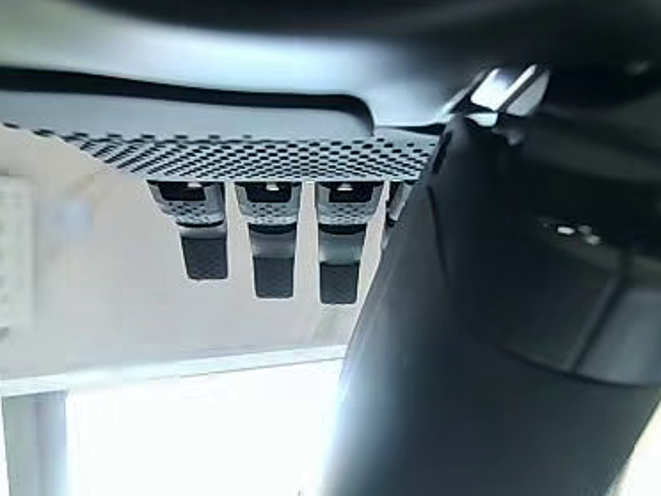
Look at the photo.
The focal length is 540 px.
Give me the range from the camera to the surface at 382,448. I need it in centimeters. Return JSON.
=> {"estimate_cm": 6.9}
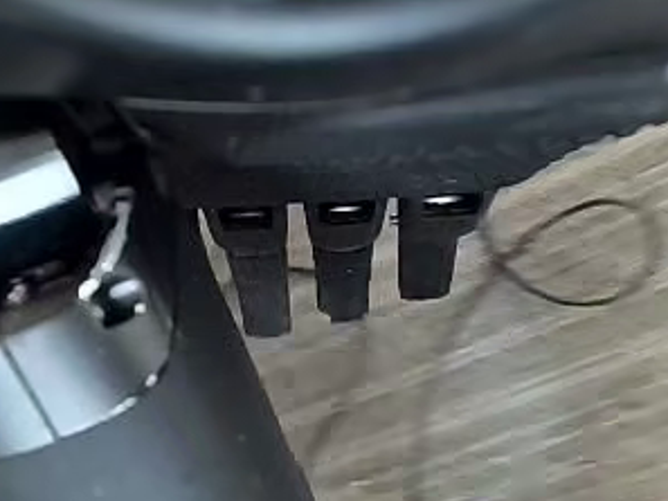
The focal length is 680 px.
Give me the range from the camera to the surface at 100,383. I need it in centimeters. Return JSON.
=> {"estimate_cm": 6.4}
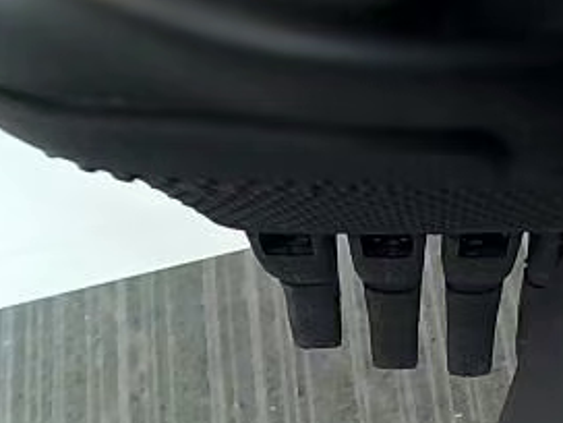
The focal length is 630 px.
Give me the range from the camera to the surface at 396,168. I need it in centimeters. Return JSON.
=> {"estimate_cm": 6.4}
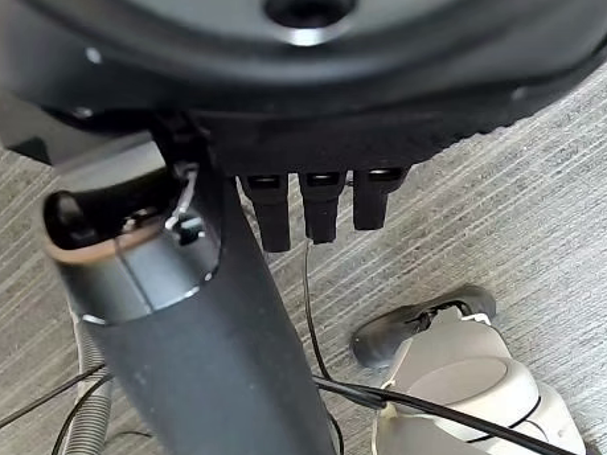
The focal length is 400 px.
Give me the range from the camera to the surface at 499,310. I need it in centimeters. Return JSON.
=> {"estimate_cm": 55.3}
